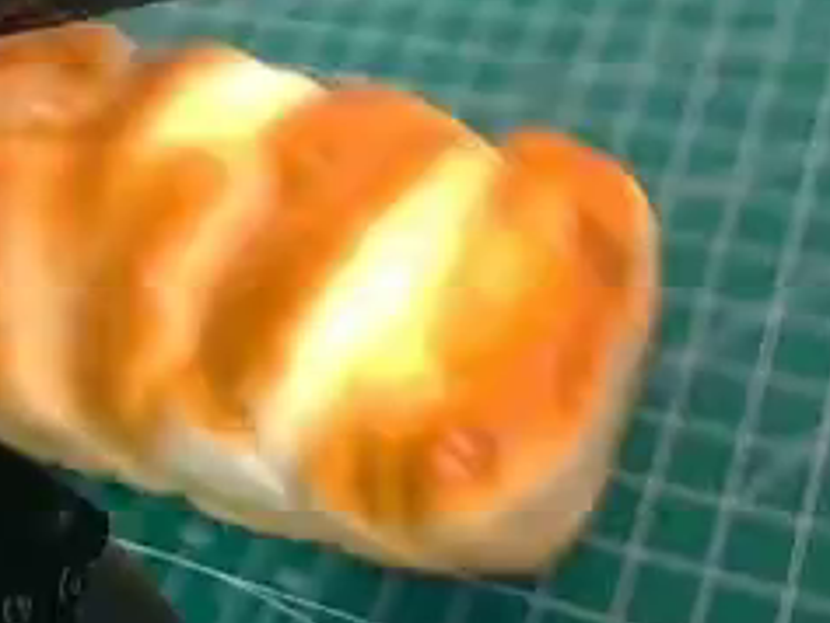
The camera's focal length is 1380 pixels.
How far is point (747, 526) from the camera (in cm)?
17.4
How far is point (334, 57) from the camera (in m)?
0.240
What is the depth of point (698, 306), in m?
0.194
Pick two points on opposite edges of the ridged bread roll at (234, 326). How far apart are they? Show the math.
True size: about 5.6 cm
Edge pixels: (189, 495), (301, 79)
Size in the image = sqrt((301 - 189)^2 + (495 - 79)^2) = 431 px
